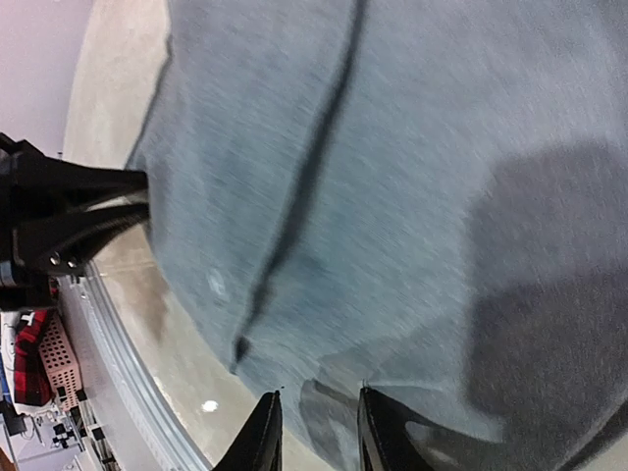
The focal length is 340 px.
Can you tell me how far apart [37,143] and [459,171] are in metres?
0.736

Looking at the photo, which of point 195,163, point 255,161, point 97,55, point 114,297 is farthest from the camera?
point 97,55

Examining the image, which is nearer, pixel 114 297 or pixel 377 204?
pixel 377 204

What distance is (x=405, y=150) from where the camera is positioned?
7.5cm

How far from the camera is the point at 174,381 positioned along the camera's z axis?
8.65 inches

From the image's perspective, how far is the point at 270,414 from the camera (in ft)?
0.258

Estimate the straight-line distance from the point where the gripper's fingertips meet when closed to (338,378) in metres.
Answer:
0.012

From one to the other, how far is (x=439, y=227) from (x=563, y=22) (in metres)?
0.053

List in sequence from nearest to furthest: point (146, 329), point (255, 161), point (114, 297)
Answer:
point (255, 161) < point (146, 329) < point (114, 297)

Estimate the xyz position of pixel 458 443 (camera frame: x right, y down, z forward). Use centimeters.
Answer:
(4.0, 5.8, 7.5)

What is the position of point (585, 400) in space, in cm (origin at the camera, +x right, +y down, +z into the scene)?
(6.0, 3.7, 5.1)

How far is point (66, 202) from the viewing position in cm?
15.6

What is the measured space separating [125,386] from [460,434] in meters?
0.371

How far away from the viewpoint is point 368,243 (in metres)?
0.086

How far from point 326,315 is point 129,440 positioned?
47.6 centimetres

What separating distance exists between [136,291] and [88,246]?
8.5 centimetres

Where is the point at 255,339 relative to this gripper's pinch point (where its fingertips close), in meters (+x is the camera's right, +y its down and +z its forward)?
(-0.024, -0.013, 0.029)

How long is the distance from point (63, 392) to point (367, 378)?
83.7 cm

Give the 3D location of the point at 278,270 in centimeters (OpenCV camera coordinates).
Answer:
(-1.2, 1.2, 10.9)

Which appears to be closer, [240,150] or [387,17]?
[387,17]

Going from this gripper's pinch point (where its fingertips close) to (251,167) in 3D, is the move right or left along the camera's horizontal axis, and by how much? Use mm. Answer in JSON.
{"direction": "left", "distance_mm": 21}

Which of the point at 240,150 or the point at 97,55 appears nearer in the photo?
the point at 240,150

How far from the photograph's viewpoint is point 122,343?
11.75 inches

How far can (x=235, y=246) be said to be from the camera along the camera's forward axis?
113 mm

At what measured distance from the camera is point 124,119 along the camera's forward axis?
246mm

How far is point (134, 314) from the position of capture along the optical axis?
25.6cm

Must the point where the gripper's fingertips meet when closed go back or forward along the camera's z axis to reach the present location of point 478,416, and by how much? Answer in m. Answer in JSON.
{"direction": "back", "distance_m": 0.023}
